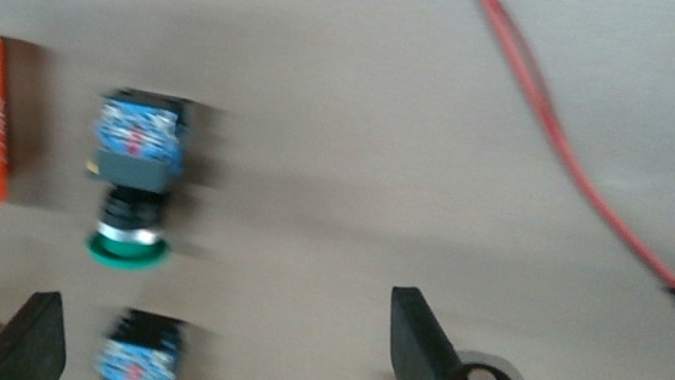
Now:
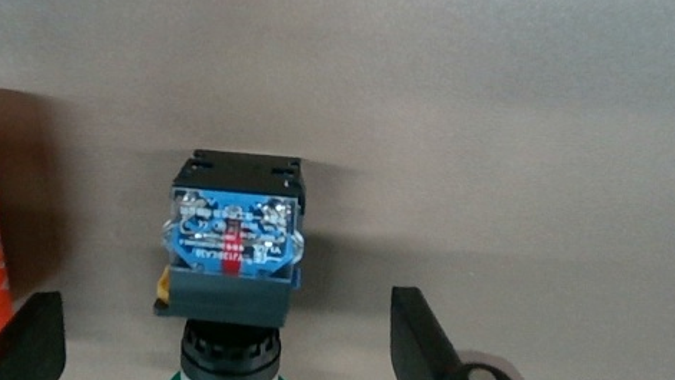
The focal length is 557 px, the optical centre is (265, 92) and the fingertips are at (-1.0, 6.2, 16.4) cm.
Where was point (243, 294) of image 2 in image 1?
[138, 169]
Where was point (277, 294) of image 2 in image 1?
[158, 171]
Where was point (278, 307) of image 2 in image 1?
[159, 180]
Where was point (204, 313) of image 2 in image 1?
[114, 179]
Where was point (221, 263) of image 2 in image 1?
[126, 147]
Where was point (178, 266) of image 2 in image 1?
[100, 146]
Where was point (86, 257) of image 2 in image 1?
[56, 151]
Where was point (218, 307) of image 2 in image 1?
[123, 176]
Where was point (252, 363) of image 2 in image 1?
[142, 215]
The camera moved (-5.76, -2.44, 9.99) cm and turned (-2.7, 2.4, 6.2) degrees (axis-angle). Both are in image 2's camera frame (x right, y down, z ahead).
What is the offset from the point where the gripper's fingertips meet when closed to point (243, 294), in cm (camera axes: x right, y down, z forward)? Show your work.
Same point in image 1: (138, 169)
Lens distortion: small
Corrected for the turn = (138, 169) rotated by (2.7, -2.4, -6.2) degrees = (122, 158)
Shift in y = 158 - 294 = -136 px
Pixels from centre = 158 - 92 = 66 px
Depth = (focal length * move down - pixels from centre * move ahead) / shift = (557 * (-2.44) - 66 * 9.99) / (-136) = (-1359.08 - 659.34) / (-136) = -2018.42 / (-136) = 14.8 cm
Right of the camera = (x - centre x) * depth / focal length = (243 - 265) * 14.8 / 557 = -0.6 cm
Down from the camera = (y - centre y) * depth / focal length = (294 - 92) * 14.8 / 557 = 5.4 cm
Offset = (right, down, depth) - fingertips = (-0.6, 5.4, 14.8) - (-1.0, 6.2, 16.4) = (0.4, -0.8, -1.6) cm
Would the fingertips close on that exact spot? yes
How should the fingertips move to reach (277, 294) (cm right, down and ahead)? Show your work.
Same point in image 1: (158, 171)
Lens distortion: small
Corrected for the turn = (158, 171) rotated by (2.7, -2.4, -6.2) degrees = (142, 157)
Shift in y = 157 - 294 = -137 px
Pixels from centre = 157 - 92 = 65 px
Depth = (focal length * move down - pixels from centre * move ahead) / shift = (557 * (-2.44) - 65 * 9.99) / (-137) = (-1359.08 - 649.35) / (-137) = -2008.43 / (-137) = 14.7 cm
Right of the camera = (x - centre x) * depth / focal length = (277 - 265) * 14.7 / 557 = 0.3 cm
Down from the camera = (y - centre y) * depth / focal length = (294 - 92) * 14.7 / 557 = 5.3 cm
Offset = (right, down, depth) - fingertips = (0.3, 5.3, 14.7) - (-1.0, 6.2, 16.4) = (1.3, -0.9, -1.7) cm
Would the fingertips close on that exact spot? yes
